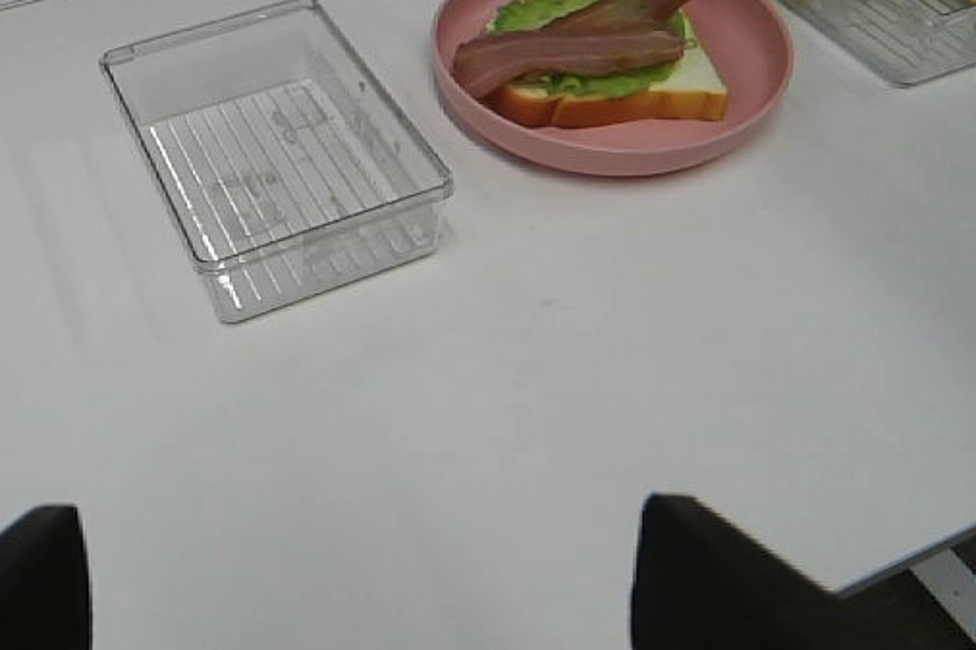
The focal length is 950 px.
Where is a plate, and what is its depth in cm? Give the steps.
Position in the image: (743, 35)
Edge pixels: (434, 59), (791, 59)
Size in pixels = 791 - 434 = 357 px
Real size ≈ 20.3 cm
Distance = focal length · real size / size in pixels = 950 · 20.3 / 357 = 54.0 cm
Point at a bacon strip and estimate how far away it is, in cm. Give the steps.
Position in the image: (490, 60)
Edge pixels: (453, 72), (669, 32)
Size in pixels = √((669 - 453)² + (72 - 32)²) = 220 px
Real size ≈ 12.5 cm
Distance = focal length · real size / size in pixels = 950 · 12.5 / 220 = 54.0 cm
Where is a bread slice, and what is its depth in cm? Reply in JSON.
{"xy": [693, 93], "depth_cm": 54.3}
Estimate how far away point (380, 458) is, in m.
0.420
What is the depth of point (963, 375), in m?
0.439
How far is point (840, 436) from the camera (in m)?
0.419
